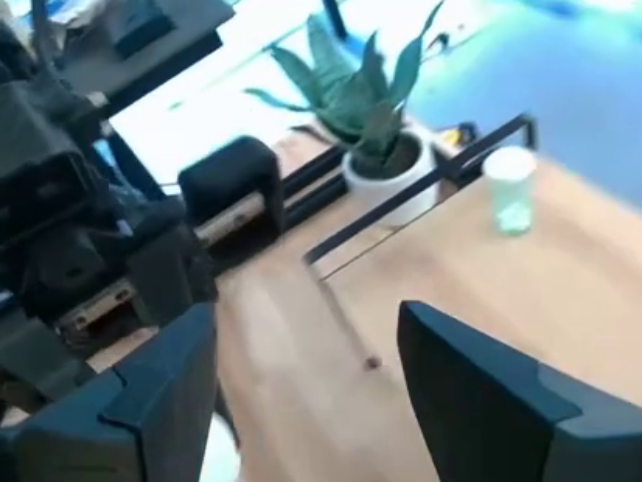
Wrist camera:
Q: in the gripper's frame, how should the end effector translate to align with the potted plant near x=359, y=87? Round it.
8 cm to the right / 2 cm up
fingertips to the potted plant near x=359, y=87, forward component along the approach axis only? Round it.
44 cm
